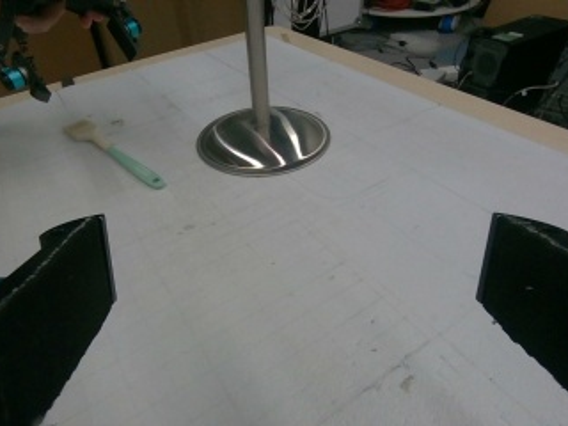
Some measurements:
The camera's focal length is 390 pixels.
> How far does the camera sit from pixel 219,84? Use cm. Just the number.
55.1
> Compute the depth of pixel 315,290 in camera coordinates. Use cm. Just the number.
27.0
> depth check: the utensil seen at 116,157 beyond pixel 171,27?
nope
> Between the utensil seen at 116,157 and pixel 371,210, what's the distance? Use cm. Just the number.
27.4
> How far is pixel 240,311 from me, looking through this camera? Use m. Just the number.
0.258
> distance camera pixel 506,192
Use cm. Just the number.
34.5
